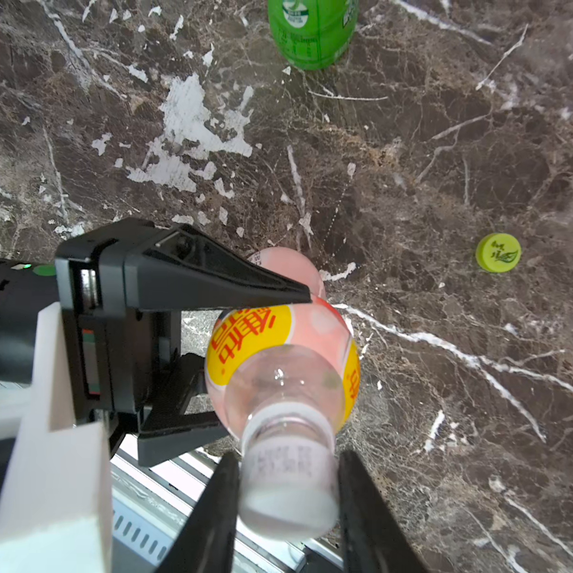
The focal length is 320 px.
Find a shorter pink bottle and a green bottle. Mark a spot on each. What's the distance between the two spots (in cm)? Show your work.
Shorter pink bottle: at (282, 365), depth ~ 11.8 cm
Green bottle: at (313, 26), depth ~ 22.0 cm
Offset in the image plane ~ 19.5 cm
Depth offset = 22.0 - 11.8 = 10.2 cm
Straight-line distance = sqrt(offset in the image plane**2 + depth offset**2) = sqrt(19.5**2 + 10.2**2) = 22.0 cm
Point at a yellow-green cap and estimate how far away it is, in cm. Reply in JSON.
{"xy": [498, 251], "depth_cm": 26.1}
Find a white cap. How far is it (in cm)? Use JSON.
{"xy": [288, 484], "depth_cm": 8.6}
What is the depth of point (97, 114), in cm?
30.2
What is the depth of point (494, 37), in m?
0.254
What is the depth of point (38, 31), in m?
0.300
